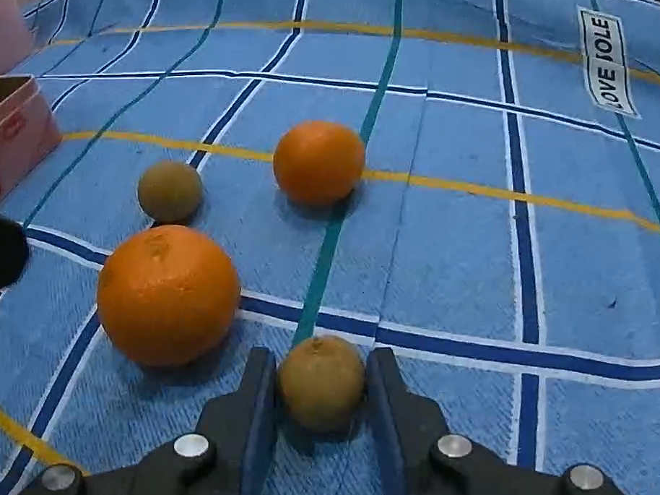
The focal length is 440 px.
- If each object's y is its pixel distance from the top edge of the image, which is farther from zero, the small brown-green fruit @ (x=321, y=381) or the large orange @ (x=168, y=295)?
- The small brown-green fruit.
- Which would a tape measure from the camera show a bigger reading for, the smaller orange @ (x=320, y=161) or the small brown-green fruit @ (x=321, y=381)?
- The smaller orange.
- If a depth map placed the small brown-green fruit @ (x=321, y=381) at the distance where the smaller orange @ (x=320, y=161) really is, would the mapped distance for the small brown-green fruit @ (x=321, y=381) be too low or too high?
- Too high.
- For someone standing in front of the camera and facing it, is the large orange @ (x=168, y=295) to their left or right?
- Right.
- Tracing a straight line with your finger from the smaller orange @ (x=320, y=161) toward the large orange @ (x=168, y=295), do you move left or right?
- Left.
